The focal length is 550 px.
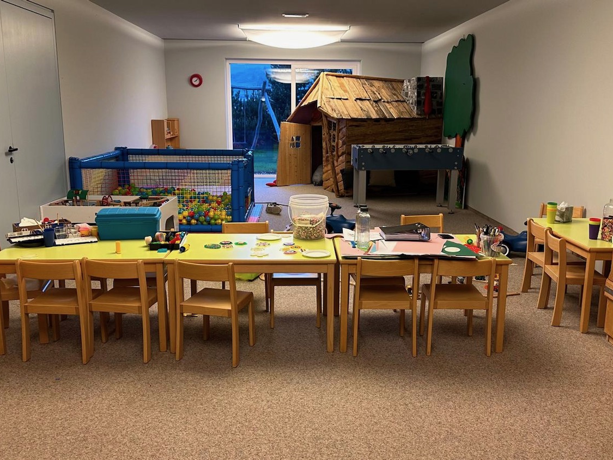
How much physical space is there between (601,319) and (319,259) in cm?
218

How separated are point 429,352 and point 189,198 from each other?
13.4ft

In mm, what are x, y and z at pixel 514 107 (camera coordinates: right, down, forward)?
(2607, -1539, 6814)

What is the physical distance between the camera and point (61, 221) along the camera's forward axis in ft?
13.5

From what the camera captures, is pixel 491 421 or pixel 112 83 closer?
pixel 491 421

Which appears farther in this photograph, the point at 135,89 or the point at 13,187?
the point at 135,89

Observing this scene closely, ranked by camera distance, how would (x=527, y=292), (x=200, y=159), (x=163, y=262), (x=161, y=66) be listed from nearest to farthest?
(x=163, y=262) → (x=527, y=292) → (x=200, y=159) → (x=161, y=66)

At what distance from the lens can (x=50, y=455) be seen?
2.50 m

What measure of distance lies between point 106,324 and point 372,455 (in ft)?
6.99

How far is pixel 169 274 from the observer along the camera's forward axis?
3.43 meters

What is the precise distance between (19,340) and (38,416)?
3.55 ft

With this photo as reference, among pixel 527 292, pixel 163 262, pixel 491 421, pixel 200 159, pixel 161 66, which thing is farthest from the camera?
pixel 161 66

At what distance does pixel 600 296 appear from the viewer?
3.96 meters

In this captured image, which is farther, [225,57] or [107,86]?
[225,57]

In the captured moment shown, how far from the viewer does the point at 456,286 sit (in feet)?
11.9

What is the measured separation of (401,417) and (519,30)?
556 cm

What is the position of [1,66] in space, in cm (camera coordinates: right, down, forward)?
(-278, -149, 503)

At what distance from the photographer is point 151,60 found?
1015cm

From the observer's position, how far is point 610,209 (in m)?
4.30

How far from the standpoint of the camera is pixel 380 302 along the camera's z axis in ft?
11.1

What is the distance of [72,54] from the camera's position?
653 cm

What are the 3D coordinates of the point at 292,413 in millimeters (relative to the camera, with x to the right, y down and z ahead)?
(-70, 952, 2841)

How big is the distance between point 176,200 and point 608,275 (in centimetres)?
438
